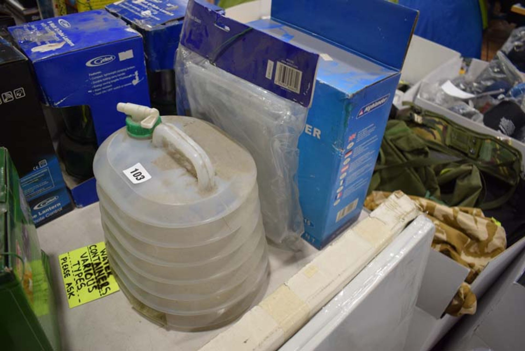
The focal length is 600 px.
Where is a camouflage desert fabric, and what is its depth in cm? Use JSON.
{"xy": [459, 242], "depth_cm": 124.2}
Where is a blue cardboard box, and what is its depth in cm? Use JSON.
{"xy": [87, 70], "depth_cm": 83.6}
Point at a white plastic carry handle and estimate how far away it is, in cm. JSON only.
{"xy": [187, 151], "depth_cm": 72.4}
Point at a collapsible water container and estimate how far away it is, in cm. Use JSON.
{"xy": [181, 218], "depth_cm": 70.5}
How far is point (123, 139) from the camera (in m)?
0.79
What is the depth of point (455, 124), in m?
1.51
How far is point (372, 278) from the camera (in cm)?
79.6
